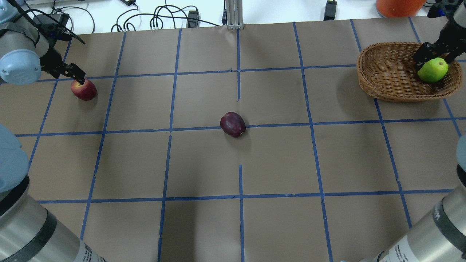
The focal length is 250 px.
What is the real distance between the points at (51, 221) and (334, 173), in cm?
72.1
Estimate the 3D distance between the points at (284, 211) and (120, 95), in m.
0.726
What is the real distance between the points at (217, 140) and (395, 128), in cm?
59.5
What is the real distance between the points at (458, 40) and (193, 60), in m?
0.817
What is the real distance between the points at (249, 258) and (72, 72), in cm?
76.3
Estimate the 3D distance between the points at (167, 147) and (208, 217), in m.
0.274
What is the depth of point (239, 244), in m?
0.724
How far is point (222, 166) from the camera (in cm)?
83.0
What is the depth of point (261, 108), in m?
0.907
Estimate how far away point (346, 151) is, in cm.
82.8
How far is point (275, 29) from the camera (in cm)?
105.2
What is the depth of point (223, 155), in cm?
84.2
